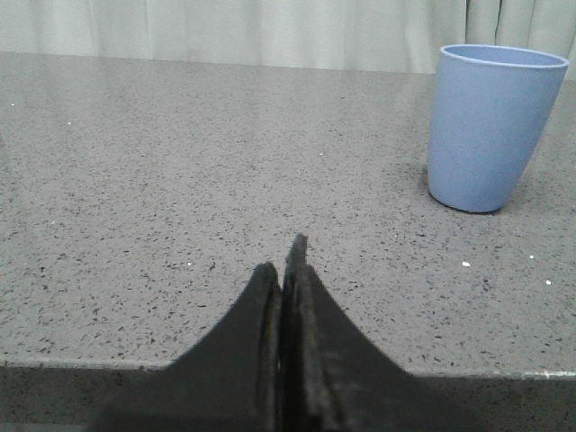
Query: The spot at pixel (292, 328) nearer to the lens than the spot at pixel (184, 203)?
Result: yes
Query: Tell me how far into the scene the spot at pixel (313, 50) sits, measured from the camera. In inches, please. Roughly is fine. Digits only.
Result: 29
Query: please estimate depth for the spot at pixel (21, 200)
In inches, please. Roughly is fine. Digits only.
Result: 12
Query: Estimate, in the real 3D scene, the distance from the spot at pixel (21, 200) to the spot at pixel (285, 211). In inches, please. Roughly is fine. Digits only.
Result: 7
Query: Estimate depth: the spot at pixel (285, 211). In inches, please. Roughly is fine. Digits only.
Result: 12
Query: Need the closer of the spot at pixel (224, 288) and the spot at pixel (308, 222) to the camera.
Result: spot at pixel (224, 288)
